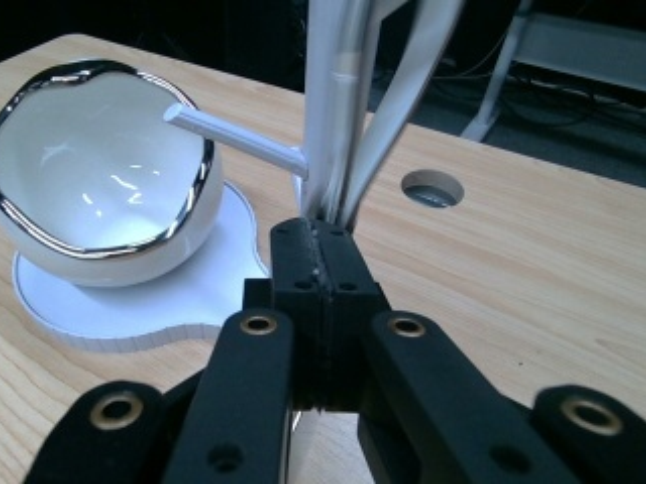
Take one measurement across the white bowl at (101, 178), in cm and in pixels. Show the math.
Actual size ≈ 12.5 cm
Edge pixels: (51, 69), (150, 277)
Apparent size = √((150 - 51)² + (277 - 69)²) = 230 px
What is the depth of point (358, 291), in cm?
8.1
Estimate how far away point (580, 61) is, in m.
1.260
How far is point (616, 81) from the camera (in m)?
1.242
